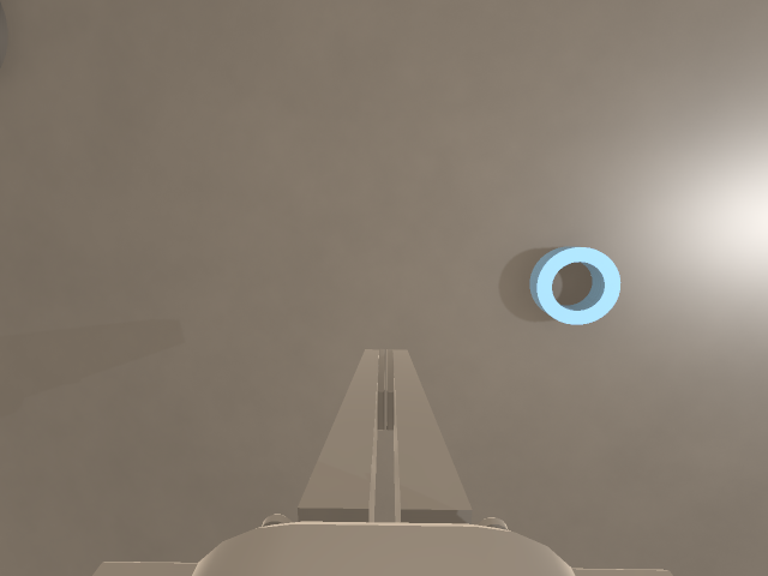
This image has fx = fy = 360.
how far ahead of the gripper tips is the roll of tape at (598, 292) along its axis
~3.8 inches
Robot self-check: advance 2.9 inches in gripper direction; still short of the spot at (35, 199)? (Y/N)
Y
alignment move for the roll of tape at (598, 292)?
Right 5.5 inches; up 0.1 inches
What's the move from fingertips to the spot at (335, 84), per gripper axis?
Left 1.4 inches; up 5.5 inches; forward 6.0 inches
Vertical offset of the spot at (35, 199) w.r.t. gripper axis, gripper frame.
Up 2.3 inches
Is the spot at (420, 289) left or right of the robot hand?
Right
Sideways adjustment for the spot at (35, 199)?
Left 11.6 inches
